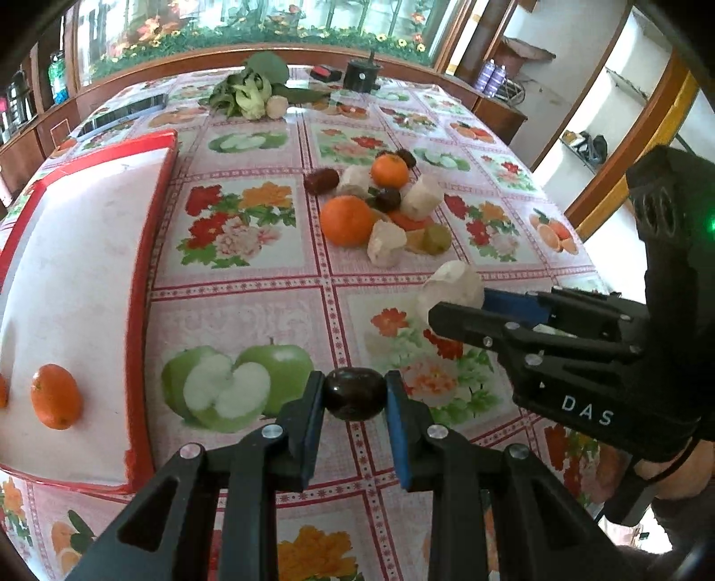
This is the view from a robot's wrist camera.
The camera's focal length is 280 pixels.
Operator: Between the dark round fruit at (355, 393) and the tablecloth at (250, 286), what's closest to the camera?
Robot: Going with the dark round fruit.
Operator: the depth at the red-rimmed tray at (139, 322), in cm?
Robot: 11.6 centimeters from the camera.
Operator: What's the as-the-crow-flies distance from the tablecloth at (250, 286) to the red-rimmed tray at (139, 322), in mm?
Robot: The distance is about 73 millimeters.
